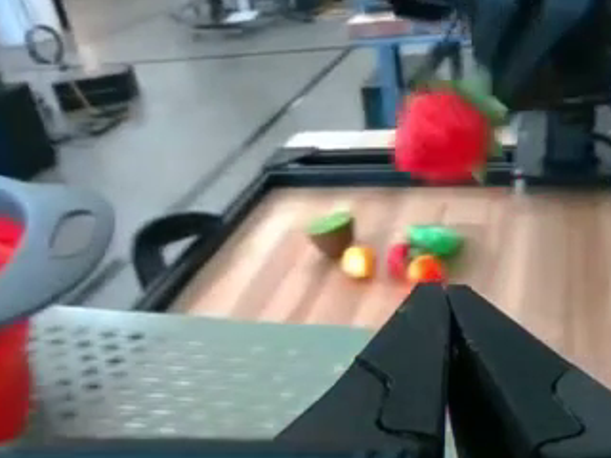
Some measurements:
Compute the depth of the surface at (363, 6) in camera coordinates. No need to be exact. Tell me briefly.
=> The depth is 6 feet.
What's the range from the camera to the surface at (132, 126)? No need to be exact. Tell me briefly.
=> The surface at (132, 126) sits about 14 feet away.
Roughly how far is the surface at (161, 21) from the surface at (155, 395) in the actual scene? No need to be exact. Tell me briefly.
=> Roughly 21 feet.
